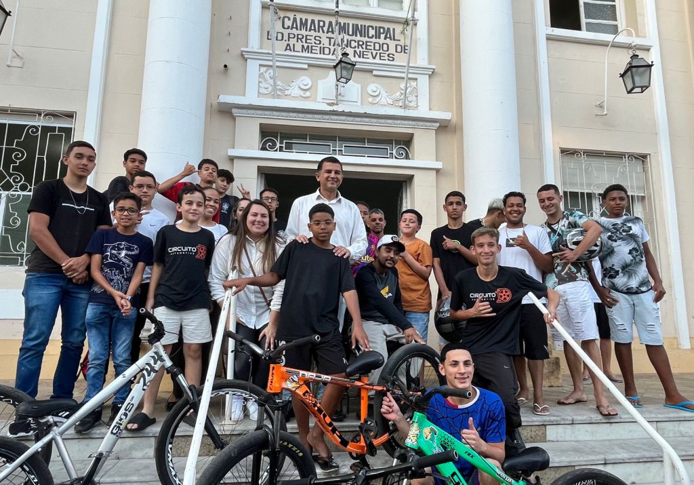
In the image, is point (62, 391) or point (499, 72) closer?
point (62, 391)

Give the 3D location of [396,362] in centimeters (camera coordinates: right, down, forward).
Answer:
(37, 88, 350)

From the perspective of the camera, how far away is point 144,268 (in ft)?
12.9

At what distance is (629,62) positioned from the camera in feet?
23.7

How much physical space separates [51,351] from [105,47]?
426 cm

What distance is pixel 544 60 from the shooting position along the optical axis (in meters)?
7.86

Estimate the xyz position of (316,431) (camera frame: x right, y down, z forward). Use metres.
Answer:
(-0.20, 1.26, 3.18)

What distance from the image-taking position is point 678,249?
7.68 m

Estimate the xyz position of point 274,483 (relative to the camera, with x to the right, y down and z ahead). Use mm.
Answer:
(-368, 1225, 2426)

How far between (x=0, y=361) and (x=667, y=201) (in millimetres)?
9924

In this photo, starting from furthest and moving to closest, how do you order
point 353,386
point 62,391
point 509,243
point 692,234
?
point 692,234
point 509,243
point 62,391
point 353,386

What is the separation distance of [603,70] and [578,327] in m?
5.64

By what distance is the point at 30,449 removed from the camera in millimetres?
2447

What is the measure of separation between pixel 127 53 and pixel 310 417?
6.08 m

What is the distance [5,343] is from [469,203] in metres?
6.41

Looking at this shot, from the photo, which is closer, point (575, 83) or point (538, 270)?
point (538, 270)

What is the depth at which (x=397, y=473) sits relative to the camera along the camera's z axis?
7.09ft

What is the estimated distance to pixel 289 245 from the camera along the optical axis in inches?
142

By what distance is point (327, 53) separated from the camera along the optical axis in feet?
24.5

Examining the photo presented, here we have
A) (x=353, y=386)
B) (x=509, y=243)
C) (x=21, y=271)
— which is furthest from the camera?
(x=21, y=271)

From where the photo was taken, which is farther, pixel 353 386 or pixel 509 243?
pixel 509 243

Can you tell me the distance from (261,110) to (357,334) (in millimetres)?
4649

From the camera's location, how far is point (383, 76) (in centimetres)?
751
